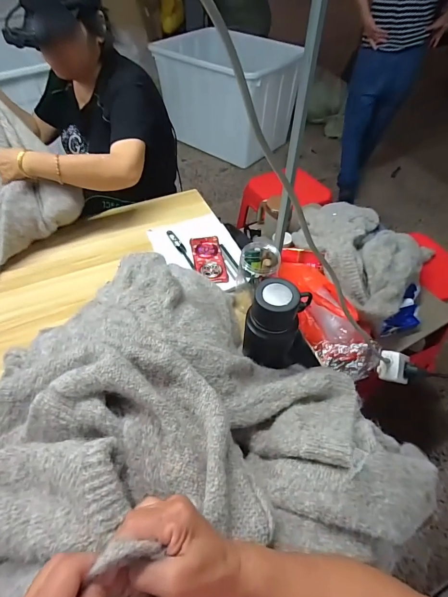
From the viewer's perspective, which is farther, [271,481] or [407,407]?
[407,407]

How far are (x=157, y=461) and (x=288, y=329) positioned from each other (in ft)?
0.880

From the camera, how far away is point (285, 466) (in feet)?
1.305

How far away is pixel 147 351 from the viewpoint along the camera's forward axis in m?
0.422

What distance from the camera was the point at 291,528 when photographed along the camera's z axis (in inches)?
13.66

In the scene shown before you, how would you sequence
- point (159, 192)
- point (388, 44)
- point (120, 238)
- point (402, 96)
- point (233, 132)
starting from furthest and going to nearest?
point (233, 132)
point (402, 96)
point (388, 44)
point (159, 192)
point (120, 238)

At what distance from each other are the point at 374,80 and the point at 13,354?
6.854ft

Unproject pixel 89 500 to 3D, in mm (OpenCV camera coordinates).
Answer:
(-124, 185, 306)

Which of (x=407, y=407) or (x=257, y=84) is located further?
(x=257, y=84)

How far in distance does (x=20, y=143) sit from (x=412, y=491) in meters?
1.063

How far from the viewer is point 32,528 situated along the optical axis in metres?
0.304

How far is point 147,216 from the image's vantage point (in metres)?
0.971

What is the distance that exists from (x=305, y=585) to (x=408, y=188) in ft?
8.148

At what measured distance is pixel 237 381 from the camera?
475mm

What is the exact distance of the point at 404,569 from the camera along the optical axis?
1008 mm

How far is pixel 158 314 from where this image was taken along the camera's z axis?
0.518 m

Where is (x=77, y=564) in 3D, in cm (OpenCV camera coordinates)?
(-10.2, 18.6, 23.3)

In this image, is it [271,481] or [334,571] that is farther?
[271,481]

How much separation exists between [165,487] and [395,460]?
0.956 feet

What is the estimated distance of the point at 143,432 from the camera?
1.205ft

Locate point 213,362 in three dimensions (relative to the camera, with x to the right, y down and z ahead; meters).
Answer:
(-0.015, 0.087, 0.456)

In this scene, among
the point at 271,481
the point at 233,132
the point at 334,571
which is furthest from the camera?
the point at 233,132

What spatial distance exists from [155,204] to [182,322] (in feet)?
1.986
